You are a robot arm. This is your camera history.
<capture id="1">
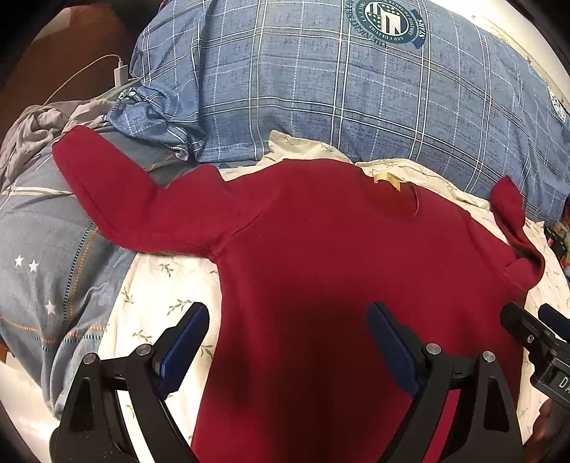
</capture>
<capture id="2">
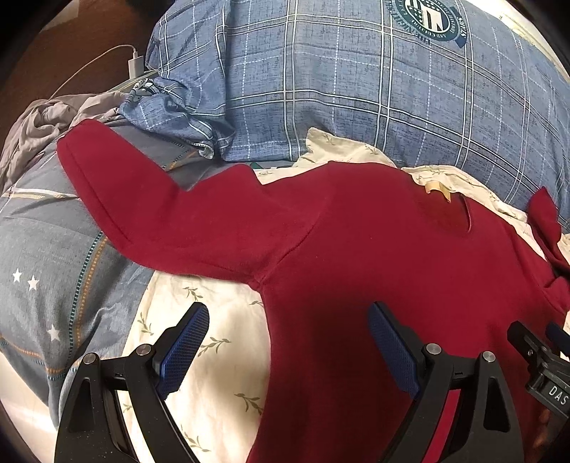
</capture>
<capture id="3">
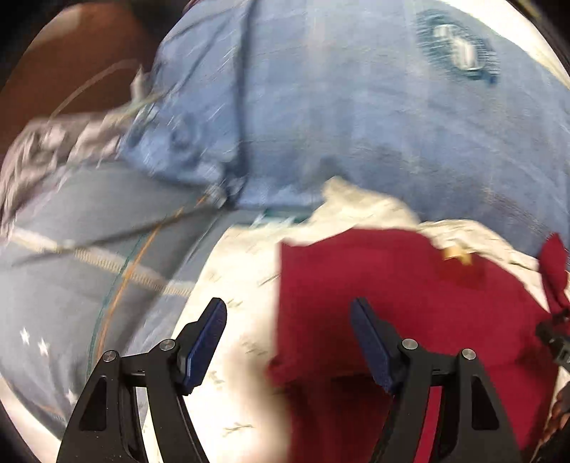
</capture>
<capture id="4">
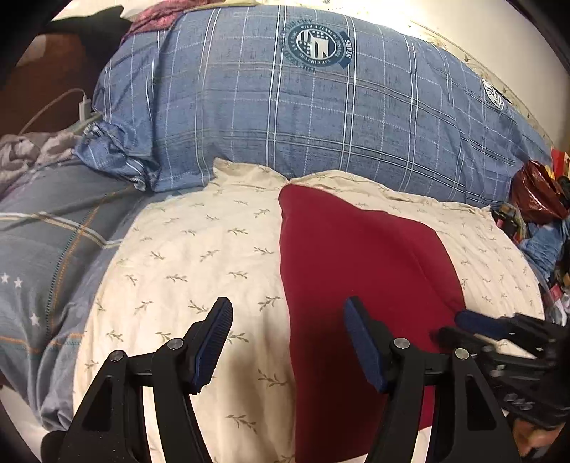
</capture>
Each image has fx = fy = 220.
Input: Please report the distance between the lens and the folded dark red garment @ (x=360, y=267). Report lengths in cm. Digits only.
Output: 19.3
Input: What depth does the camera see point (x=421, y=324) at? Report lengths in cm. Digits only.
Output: 15.5
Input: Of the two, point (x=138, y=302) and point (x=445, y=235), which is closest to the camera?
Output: point (x=138, y=302)
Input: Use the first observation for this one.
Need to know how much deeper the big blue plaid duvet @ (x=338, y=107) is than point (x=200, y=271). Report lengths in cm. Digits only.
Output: 11.3
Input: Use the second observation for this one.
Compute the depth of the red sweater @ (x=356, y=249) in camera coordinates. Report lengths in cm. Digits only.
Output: 18.1
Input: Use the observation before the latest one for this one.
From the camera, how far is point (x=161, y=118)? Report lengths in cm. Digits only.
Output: 27.6
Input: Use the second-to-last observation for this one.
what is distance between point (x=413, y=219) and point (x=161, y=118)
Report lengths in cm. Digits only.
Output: 43.4
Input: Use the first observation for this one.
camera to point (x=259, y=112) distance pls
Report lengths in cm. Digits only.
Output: 33.9
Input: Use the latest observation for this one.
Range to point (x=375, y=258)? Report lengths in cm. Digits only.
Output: 20.0
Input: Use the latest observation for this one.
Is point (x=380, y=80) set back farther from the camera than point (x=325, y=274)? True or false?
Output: True.
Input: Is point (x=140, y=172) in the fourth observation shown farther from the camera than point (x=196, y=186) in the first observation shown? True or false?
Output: True.
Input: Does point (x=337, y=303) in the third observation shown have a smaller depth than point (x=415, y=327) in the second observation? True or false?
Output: False.
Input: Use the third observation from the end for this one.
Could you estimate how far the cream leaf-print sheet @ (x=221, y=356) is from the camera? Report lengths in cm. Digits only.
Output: 13.8
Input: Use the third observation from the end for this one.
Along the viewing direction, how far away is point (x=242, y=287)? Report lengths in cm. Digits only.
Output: 17.7
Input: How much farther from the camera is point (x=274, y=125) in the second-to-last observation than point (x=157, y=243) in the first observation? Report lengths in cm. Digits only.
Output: 8.0
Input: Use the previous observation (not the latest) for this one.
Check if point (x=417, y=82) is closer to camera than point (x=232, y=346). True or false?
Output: False.
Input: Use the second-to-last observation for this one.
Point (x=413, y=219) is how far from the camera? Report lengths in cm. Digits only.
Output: 29.5
